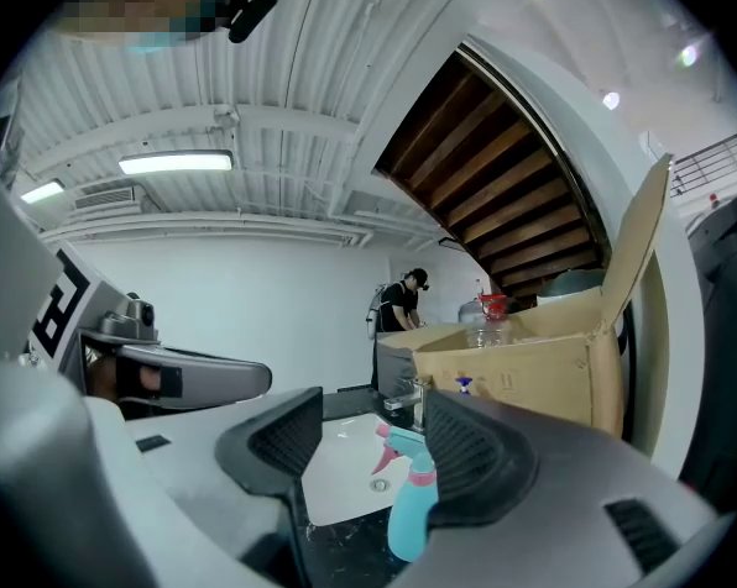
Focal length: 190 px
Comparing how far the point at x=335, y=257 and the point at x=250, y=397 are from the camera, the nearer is the point at x=250, y=397.
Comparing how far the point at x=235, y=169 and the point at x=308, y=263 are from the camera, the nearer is the point at x=235, y=169.
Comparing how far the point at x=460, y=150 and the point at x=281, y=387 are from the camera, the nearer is the point at x=460, y=150.
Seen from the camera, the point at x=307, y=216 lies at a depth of 2.49 metres.
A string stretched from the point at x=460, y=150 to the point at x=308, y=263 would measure 2.25 metres.
